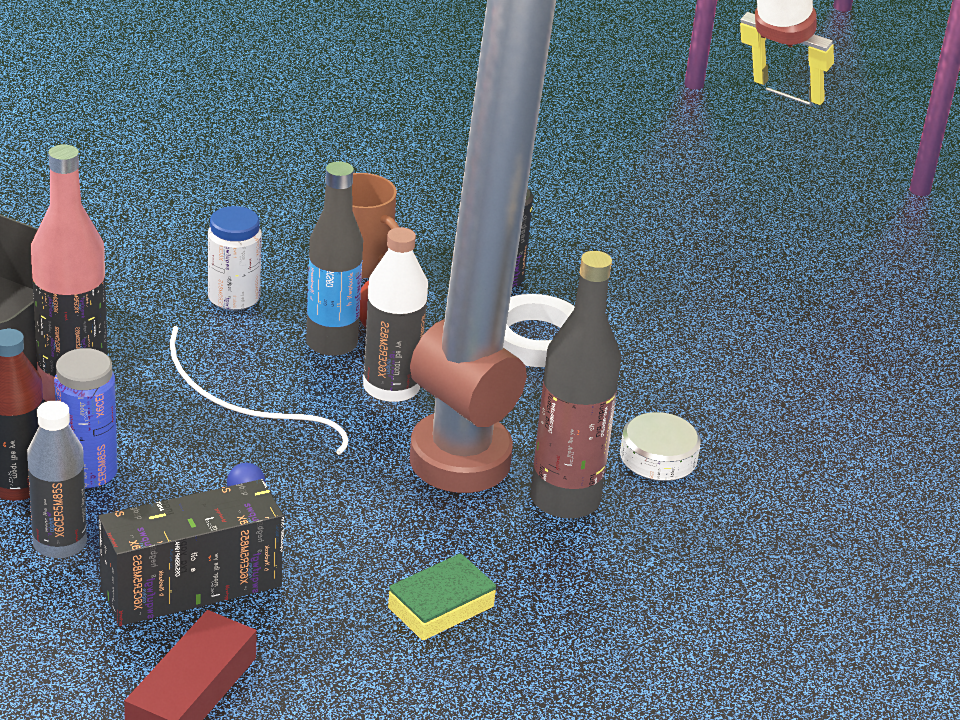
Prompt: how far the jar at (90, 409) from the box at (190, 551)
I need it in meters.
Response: About 0.21 m.

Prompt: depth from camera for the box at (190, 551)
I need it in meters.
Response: About 2.03 m.

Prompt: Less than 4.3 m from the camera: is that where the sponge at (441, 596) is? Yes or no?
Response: Yes.

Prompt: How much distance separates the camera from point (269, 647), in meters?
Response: About 2.04 m.

